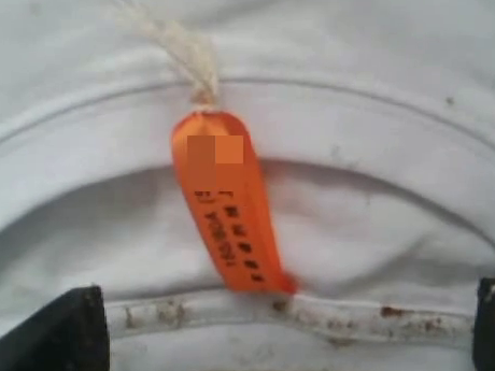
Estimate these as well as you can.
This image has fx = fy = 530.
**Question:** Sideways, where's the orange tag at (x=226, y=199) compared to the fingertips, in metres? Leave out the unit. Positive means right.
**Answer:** -0.013

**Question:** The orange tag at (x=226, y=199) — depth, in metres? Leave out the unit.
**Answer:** 0.110

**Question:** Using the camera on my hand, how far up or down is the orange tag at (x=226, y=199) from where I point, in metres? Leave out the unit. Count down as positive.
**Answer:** -0.030

